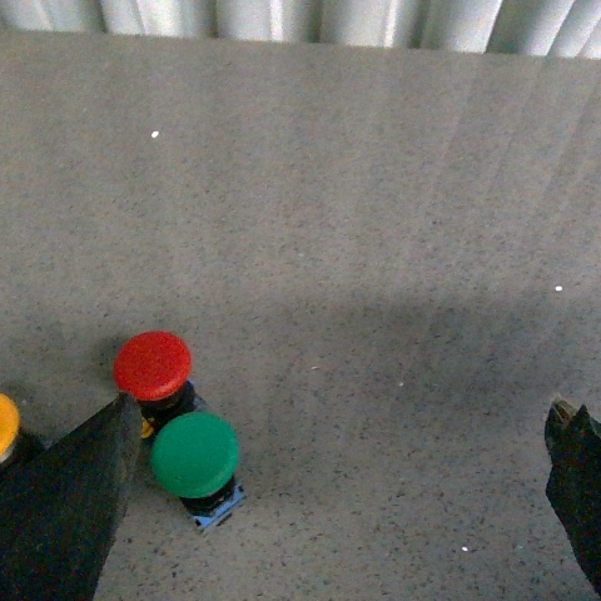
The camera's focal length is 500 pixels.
**With the camera's leftward direction counted as positive, is the sideways correction the gripper needs to line up with the green button near (193, 455) negative or positive?**
Positive.

**Which image half, right or left, should the arm drop a lid in so it is on the other side from the green button near (193, 455)?**
Right.

**Zoomed in at the top of this image and scrolling down, which of the green button near (193, 455) or the red button near (154, 364) comes into view first?**
The red button.

**If the red button near (154, 364) were shoved to the right across the picture, would it head toward the middle or the edge?**
The middle.

